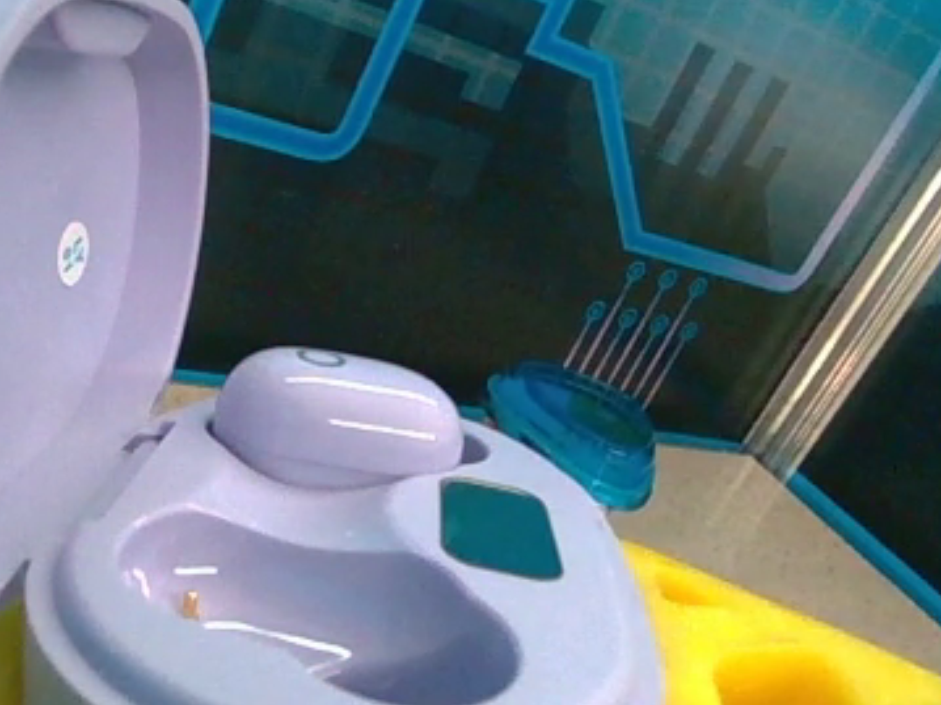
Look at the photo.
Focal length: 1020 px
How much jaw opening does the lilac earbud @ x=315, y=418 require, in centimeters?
I'd put it at 1.1 centimeters.
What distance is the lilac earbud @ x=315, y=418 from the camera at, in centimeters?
7.9 centimeters, roughly.
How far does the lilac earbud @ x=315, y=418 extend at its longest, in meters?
It's 0.020 meters long.
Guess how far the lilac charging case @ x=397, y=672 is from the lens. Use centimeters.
Approximately 6.2 centimeters.
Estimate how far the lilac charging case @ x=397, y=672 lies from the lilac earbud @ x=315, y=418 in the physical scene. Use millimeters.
It's about 22 millimeters.
